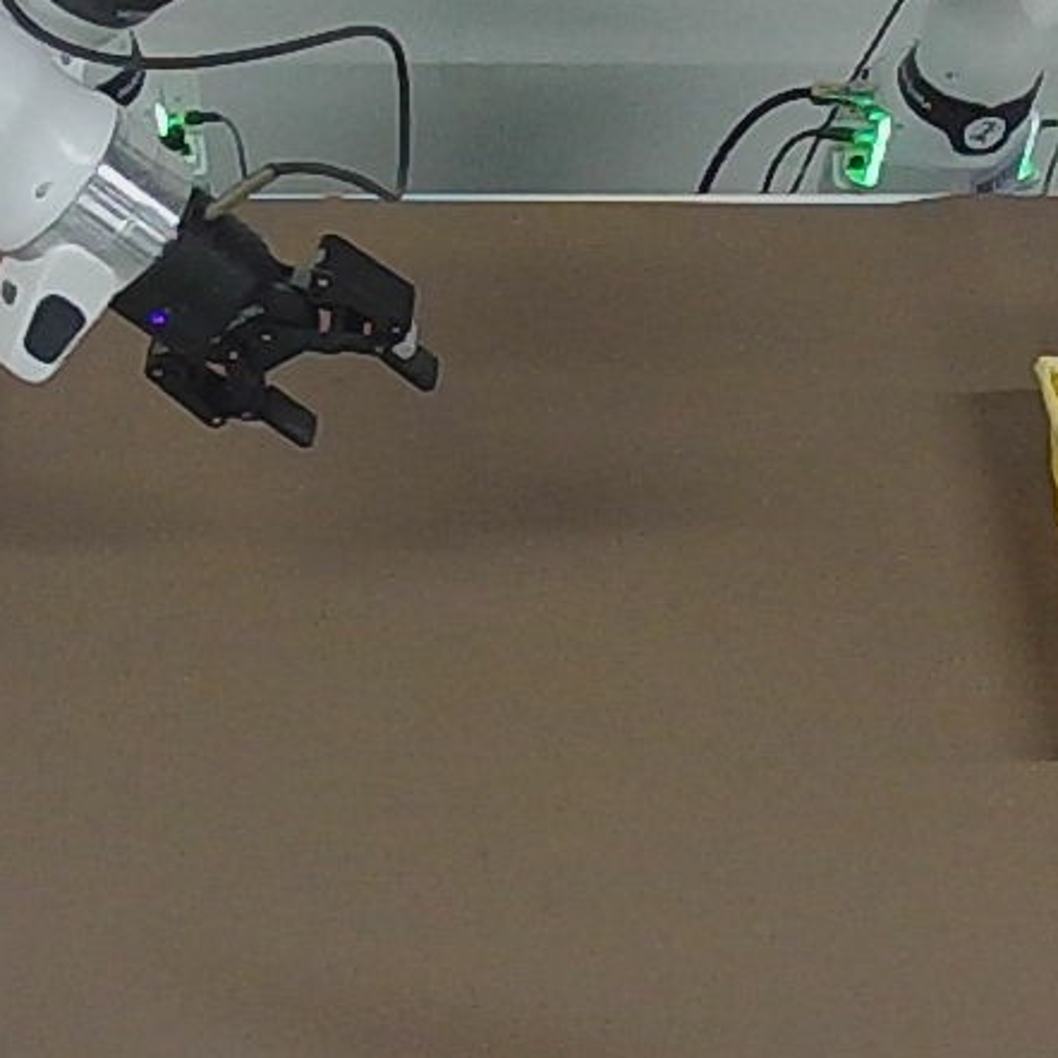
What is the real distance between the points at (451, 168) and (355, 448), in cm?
104.7
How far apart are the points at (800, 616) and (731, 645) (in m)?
0.056
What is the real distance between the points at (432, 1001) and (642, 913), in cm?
13.7
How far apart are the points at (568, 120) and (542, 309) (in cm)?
89.1
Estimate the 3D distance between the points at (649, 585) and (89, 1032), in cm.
45.6
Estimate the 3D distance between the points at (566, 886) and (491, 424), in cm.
36.0
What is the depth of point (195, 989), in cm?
85.6
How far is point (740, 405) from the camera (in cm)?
112.3
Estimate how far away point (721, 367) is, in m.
1.142
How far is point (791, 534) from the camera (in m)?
1.053
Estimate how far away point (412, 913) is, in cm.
88.6
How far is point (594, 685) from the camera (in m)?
0.976
